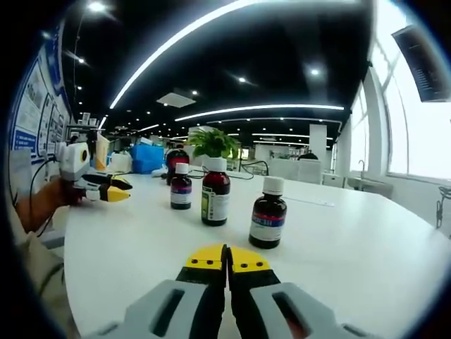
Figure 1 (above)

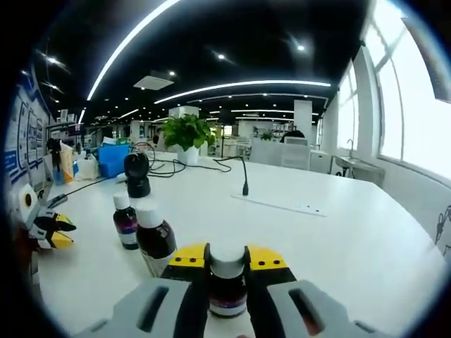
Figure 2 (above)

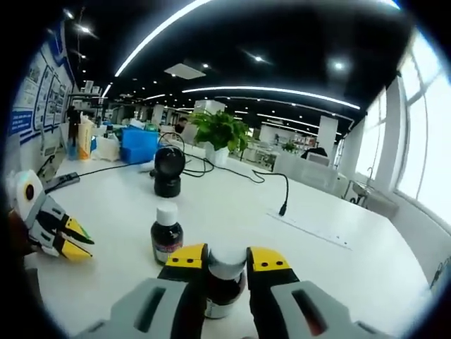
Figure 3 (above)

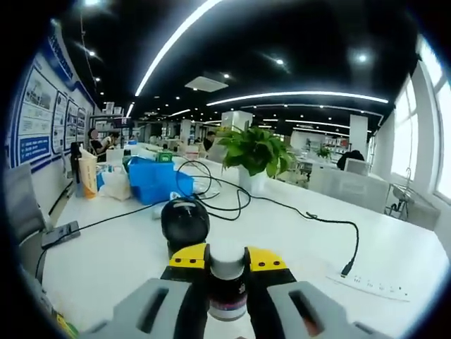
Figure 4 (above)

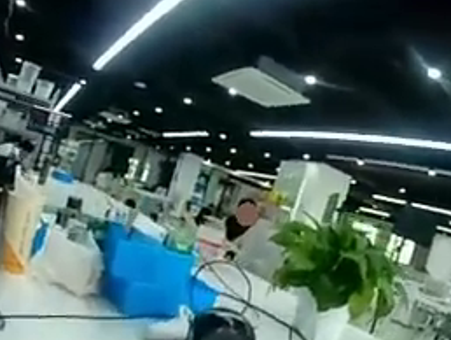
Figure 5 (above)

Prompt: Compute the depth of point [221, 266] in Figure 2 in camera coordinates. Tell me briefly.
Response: 8.5 cm from the camera.

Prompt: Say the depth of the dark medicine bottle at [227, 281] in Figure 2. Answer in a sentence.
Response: The dark medicine bottle at [227, 281] in Figure 2 sits about 8.7 cm away.

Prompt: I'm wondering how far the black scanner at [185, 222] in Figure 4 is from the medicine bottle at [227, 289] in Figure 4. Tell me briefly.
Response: Just about 15.9 cm.

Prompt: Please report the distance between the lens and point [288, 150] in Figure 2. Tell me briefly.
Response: Around 104.3 cm.

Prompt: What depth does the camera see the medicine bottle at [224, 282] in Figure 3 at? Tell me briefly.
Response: Maybe 9.5 cm.

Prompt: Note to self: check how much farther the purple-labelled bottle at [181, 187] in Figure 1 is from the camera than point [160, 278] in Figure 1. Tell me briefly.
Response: by 19.3 cm

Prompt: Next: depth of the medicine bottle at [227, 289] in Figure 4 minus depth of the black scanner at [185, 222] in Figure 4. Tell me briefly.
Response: Around -14.0 cm, I think.

